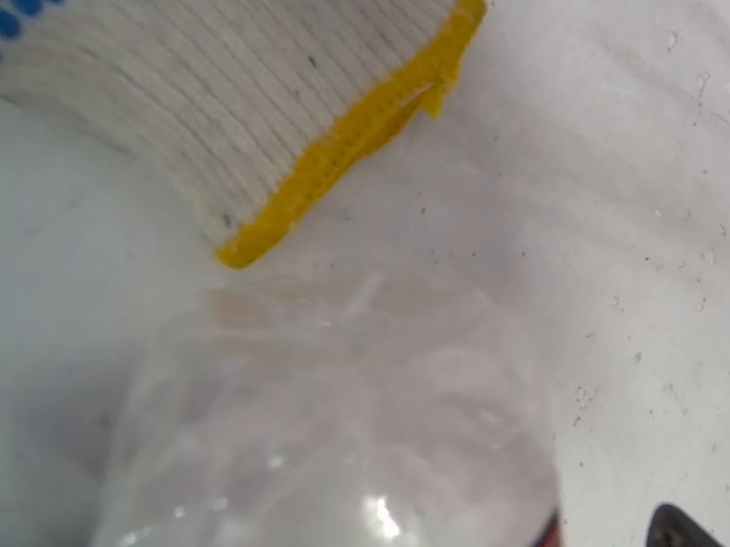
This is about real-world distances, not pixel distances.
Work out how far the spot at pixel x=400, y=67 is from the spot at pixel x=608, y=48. 7.4 cm.
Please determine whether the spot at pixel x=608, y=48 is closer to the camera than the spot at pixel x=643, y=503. Yes.
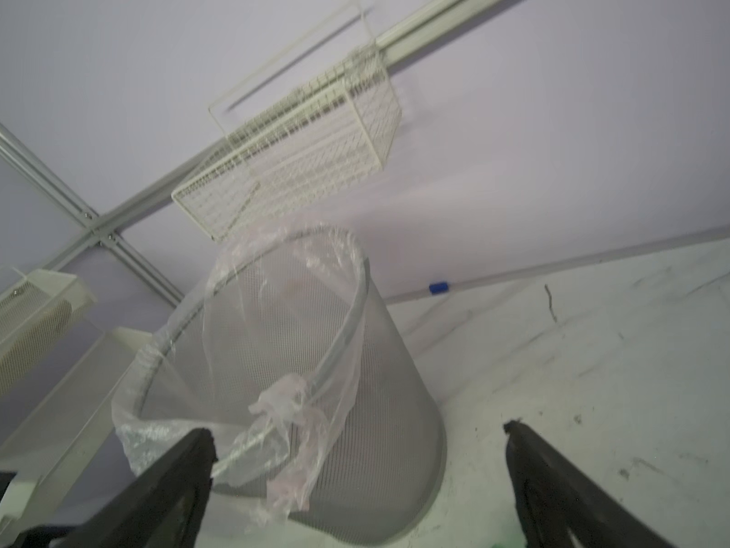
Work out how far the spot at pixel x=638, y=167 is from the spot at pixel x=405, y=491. 48.1 cm.
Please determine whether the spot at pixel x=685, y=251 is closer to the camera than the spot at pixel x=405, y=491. No.
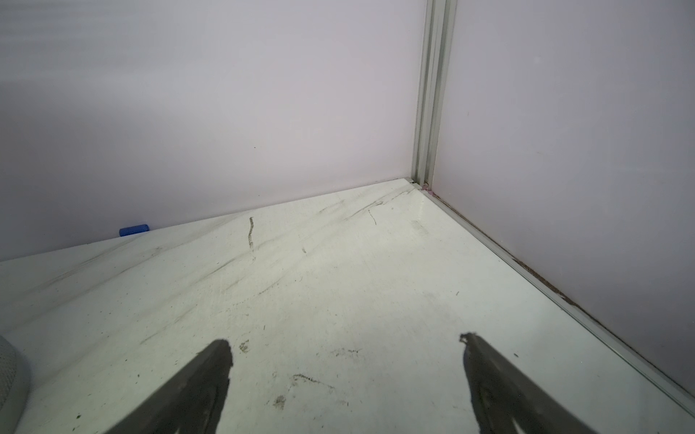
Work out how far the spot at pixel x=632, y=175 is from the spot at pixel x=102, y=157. 59.5 cm.
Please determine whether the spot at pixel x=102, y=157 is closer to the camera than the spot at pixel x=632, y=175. No.
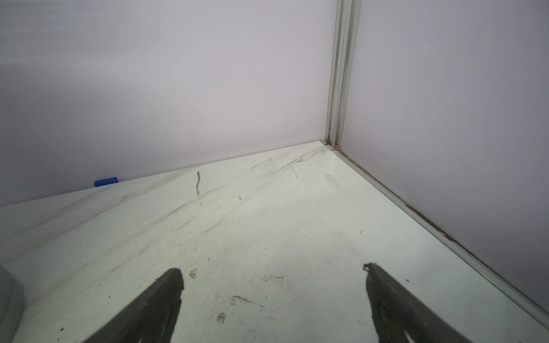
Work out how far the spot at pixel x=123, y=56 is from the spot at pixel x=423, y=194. 52.5 cm.
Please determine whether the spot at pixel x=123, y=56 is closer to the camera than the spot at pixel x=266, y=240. No.
